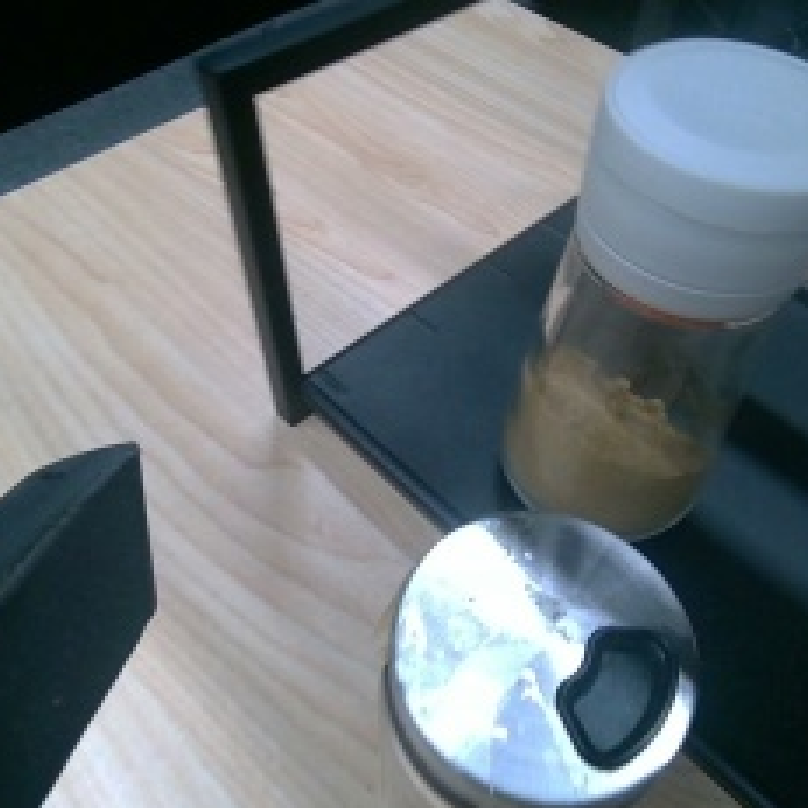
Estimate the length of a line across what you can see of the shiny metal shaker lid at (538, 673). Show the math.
True size ≈ 5.2 cm
Edge pixels: (386, 673), (694, 673)
Apparent size = 694 - 386 = 308 px
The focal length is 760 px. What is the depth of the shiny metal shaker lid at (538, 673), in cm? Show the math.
Distance = focal length * true size / apparent size = 760 * 5.2 / 308 = 12.8 cm
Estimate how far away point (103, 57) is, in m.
1.26
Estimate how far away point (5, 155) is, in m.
1.29
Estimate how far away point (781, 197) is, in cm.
14.2
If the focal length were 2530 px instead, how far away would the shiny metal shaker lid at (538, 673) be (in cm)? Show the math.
Distance = focal length * true size / apparent size = 2530 * 5.2 / 308 = 42.7 cm
